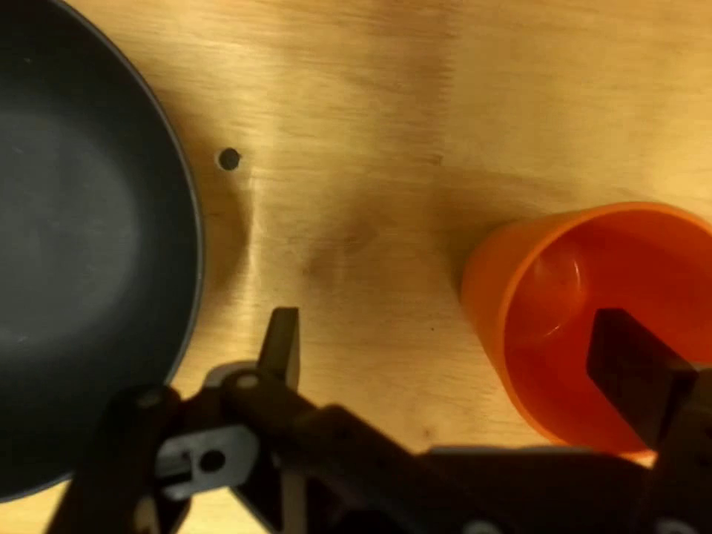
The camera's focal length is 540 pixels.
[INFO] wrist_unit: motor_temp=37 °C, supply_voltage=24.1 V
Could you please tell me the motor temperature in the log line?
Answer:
The logged motor temperature is 37 °C.
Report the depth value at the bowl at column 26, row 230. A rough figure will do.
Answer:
roughly 0.23 m
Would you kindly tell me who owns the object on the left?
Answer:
I'm sorry, but I can't tell who owns it from the photo.
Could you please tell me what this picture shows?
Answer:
A robot gripper is over a wooden surface, with an orange cup on the right and a round black dish, perhaps a bowl or pan, on the left.
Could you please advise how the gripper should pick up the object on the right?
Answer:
Pinch its rim gently.
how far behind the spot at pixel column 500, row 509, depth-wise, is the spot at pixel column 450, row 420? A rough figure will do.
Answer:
roughly 0.17 m
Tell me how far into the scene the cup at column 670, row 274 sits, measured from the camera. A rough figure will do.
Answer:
roughly 0.19 m
